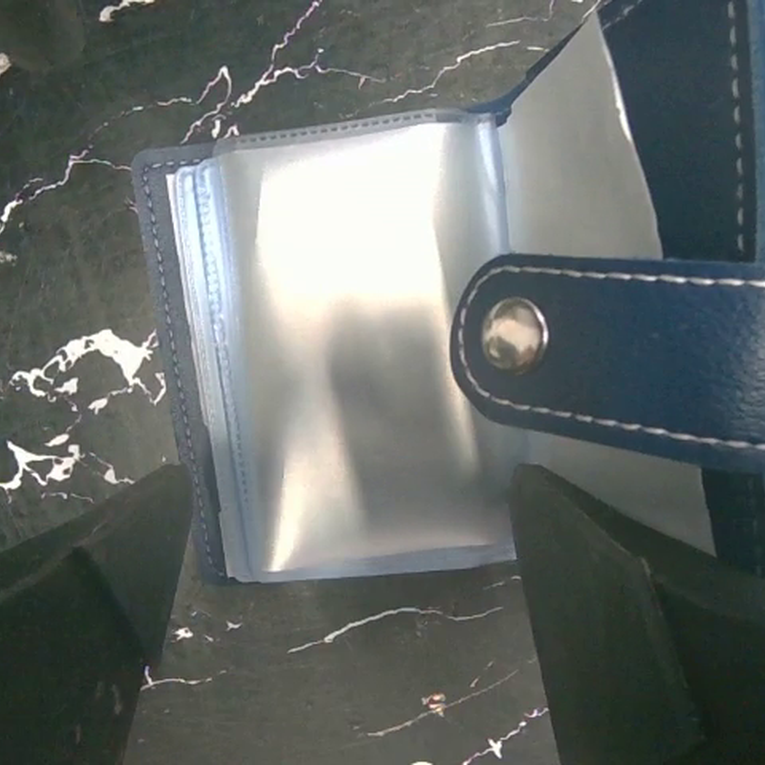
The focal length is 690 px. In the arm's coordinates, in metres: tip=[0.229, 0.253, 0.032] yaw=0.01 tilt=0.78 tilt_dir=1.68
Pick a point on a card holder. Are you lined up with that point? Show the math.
Card holder: at (298, 439)
Where the gripper would land, going straight down: (326, 464)
Error right in the image ≈ -0.006 m
Error up in the image ≈ 0.006 m
Image right, in the arm's axes = (cos(yaw), sin(yaw)) = (cos(0.01), sin(0.01)) = (1.000, 0.010)
Image up, in the arm's axes = (-sin(yaw), cos(yaw)) = (-0.010, 1.000)
Move = error right · image right + error up · image up = -0.006 · (1.000, 0.010) + 0.006 · (-0.010, 1.000) = (-0.006, 0.006) m
Goal = tip + move = (0.229, 0.253) + (-0.006, 0.006) = (0.223, 0.259) m
Length of the move = √((-0.006)² + 0.006²) = 0.008 m
Lined up (within 0.02 m)? 0.008 < 0.02, so yes
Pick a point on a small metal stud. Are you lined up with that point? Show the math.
Small metal stud: at (513, 322)
Where the gripper would land, going straight down: (326, 464)
Error right in the image ≈ 0.033 m
Error up in the image ≈ 0.032 m
Image right, in the arm's axes = (cos(yaw), sin(yaw)) = (cos(0.01), sin(0.01)) = (1.000, 0.010)
Image up, in the arm's axes = (-sin(yaw), cos(yaw)) = (-0.010, 1.000)
Move = error right · image right + error up · image up = 0.033 · (1.000, 0.010) + 0.032 · (-0.010, 1.000) = (0.033, 0.032) m
Goal = tip + move = (0.229, 0.253) + (0.033, 0.032) = (0.262, 0.285) m
Length of the move = √(0.033² + 0.032²) = 0.046 m
Lined up (within 0.02 m)? 0.046 ≥ 0.02, so no
